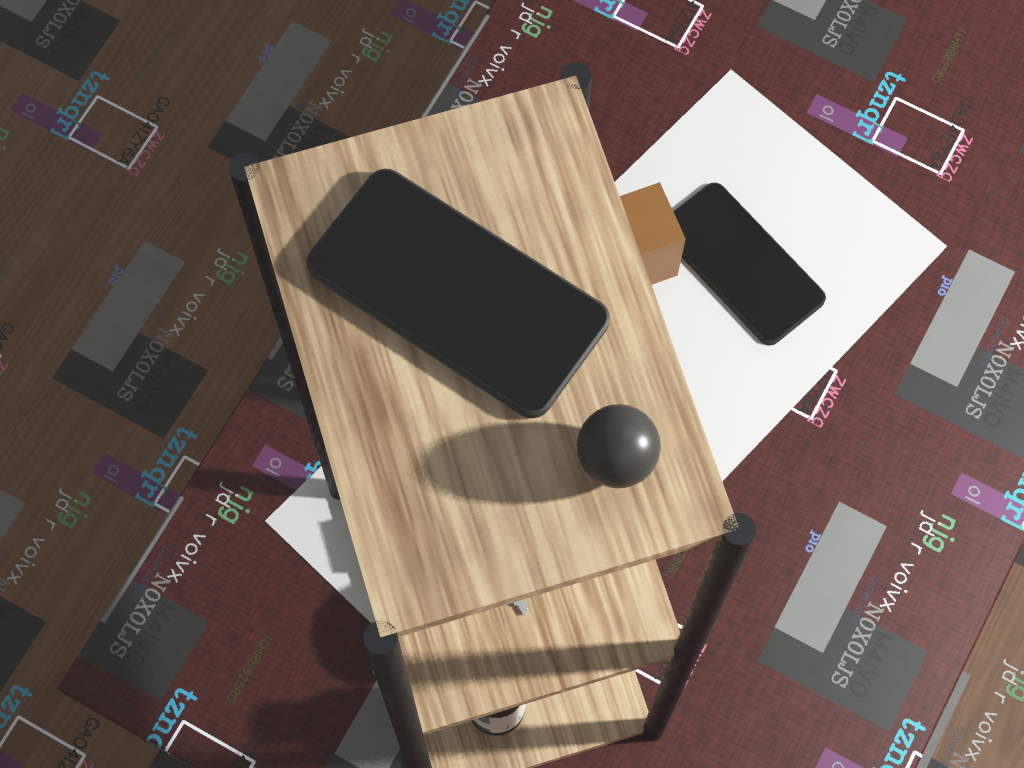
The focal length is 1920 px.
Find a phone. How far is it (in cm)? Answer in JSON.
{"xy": [746, 265], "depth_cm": 170.4}
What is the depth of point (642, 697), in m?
1.57
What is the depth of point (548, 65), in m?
1.78
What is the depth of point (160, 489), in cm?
247.5
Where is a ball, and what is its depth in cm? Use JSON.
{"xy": [618, 446], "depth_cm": 95.4}
